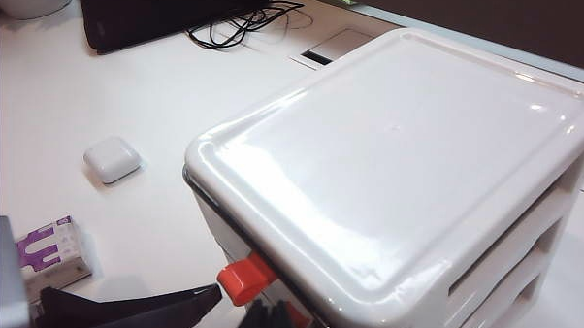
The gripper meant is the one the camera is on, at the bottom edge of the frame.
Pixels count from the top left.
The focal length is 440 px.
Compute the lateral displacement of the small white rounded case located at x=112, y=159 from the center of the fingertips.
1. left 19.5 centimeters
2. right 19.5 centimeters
1.
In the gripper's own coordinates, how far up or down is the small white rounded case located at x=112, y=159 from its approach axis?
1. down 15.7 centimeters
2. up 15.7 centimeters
1.
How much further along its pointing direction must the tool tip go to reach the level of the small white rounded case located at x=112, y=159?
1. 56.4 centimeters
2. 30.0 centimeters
2.
